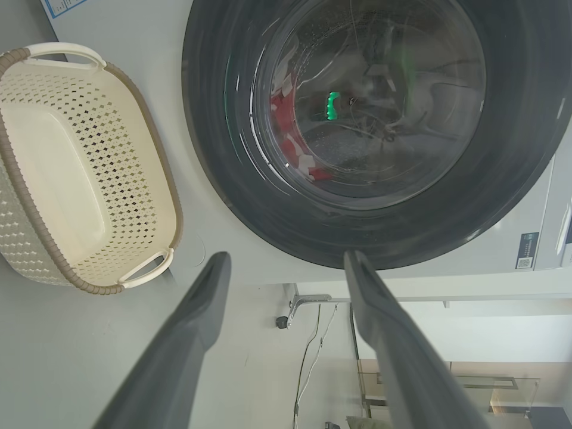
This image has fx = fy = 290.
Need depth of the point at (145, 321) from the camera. I'd estimate 0.580 m.
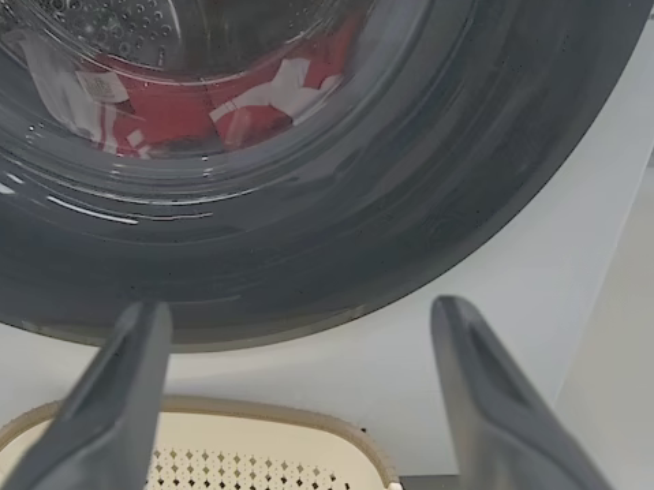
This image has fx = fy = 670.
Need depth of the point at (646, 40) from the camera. I'd estimate 0.332 m.
